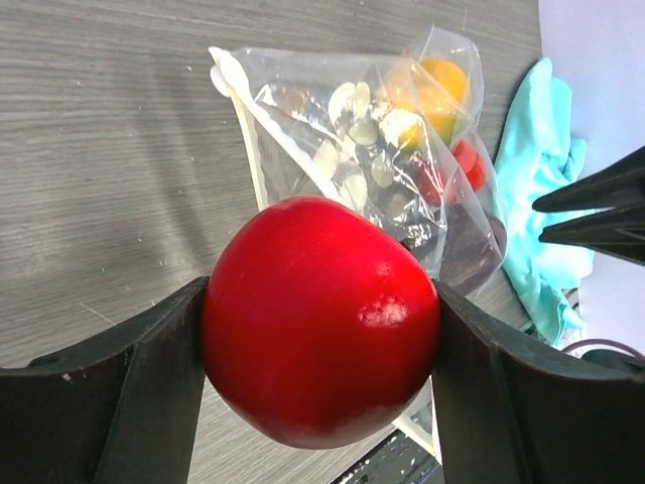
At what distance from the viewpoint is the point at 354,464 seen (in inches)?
12.57

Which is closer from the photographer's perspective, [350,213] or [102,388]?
[102,388]

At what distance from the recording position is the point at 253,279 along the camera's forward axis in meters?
0.111

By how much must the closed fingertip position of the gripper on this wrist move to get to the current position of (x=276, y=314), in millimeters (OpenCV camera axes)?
(-10, 2, -43)

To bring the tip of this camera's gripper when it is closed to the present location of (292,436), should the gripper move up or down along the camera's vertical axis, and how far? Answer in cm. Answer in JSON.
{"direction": "down", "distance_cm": 3.7}

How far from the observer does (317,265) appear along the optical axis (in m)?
0.109

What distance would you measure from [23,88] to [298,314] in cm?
17.3

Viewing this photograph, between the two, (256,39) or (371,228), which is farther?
(256,39)

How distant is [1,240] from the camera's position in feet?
0.566

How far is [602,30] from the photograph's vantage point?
58.4 cm

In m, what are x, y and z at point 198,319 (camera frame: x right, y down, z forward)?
(-0.039, 0.023, 0.122)

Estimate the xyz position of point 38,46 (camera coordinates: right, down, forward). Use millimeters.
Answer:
(-132, -91, 182)

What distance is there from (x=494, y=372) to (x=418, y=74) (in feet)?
0.804

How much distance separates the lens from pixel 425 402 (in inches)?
15.13

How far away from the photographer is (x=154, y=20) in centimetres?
21.7

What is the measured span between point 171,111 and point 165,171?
3.5cm

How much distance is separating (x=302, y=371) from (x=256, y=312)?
0.020 metres

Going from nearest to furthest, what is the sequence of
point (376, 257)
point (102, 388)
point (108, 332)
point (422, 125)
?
point (102, 388)
point (108, 332)
point (376, 257)
point (422, 125)

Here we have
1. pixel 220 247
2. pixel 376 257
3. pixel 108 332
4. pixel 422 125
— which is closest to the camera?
pixel 108 332

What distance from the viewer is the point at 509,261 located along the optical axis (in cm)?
49.0

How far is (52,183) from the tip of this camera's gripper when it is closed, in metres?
0.139

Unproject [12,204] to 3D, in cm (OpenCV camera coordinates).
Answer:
(-13.9, -1.8, 17.5)

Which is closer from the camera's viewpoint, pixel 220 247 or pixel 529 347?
pixel 529 347

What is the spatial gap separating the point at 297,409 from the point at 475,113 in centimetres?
27.9

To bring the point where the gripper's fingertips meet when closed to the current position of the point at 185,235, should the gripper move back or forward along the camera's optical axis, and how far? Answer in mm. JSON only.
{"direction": "forward", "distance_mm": 79}

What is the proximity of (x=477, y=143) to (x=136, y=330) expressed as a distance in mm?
321

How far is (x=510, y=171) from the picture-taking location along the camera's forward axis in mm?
475
